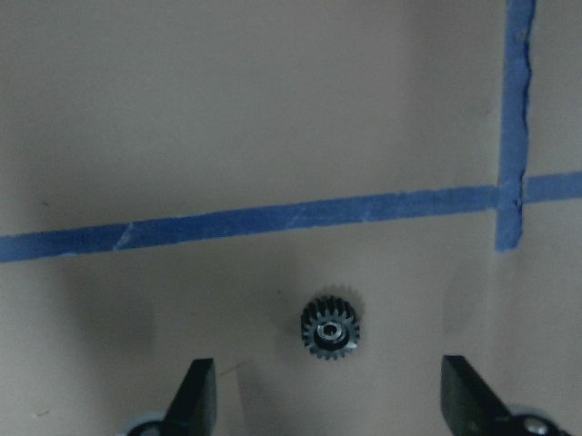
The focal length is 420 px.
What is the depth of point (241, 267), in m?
0.159
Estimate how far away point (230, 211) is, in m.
0.152
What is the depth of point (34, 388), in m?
0.173
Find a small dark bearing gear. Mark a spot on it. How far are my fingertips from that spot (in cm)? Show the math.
Where the fingertips would meet: pixel (326, 370), depth ≈ 16.0 cm
Small dark bearing gear: pixel (330, 327), depth ≈ 16.2 cm
Ahead = object depth − fingertip depth = 16.2 − 16.0 = 0.2 cm
Right of the fingertips ≈ 0.2 cm
Down from the fingertips ≈ -1.6 cm
Distance = √(ahead² + right² + down²) = √(0.2² + 0.2² + (-1.6)²) = 1.6 cm
